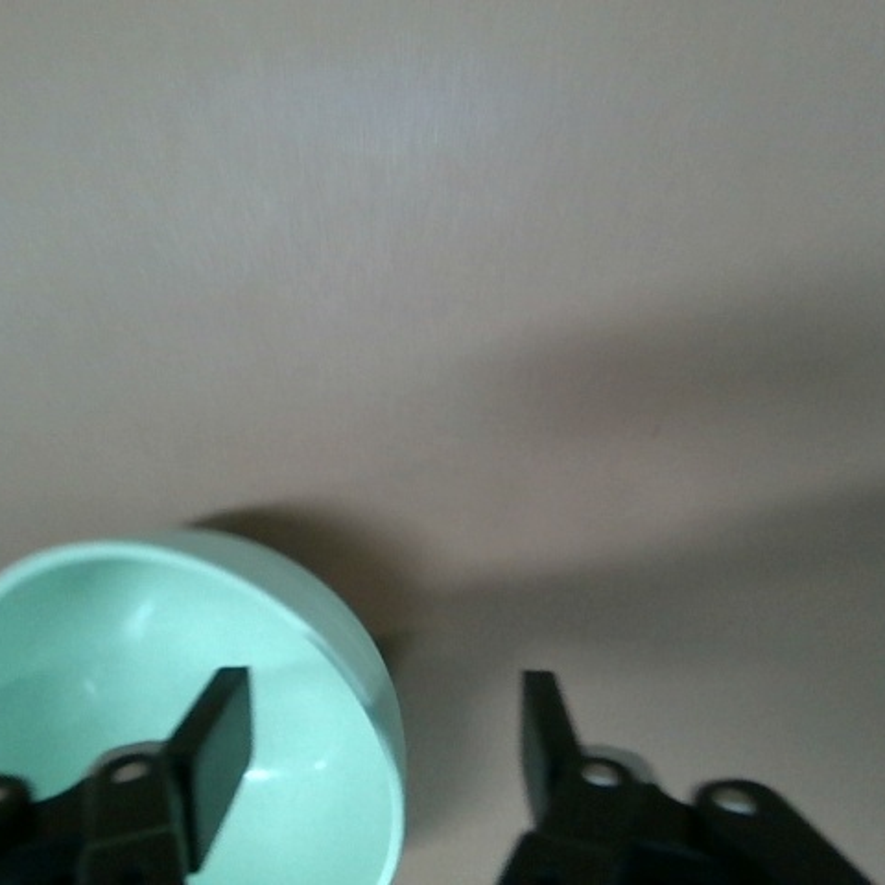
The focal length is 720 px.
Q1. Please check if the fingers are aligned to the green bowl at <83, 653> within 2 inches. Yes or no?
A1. no

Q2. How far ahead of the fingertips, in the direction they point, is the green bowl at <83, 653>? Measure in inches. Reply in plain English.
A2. It's 2.0 inches.

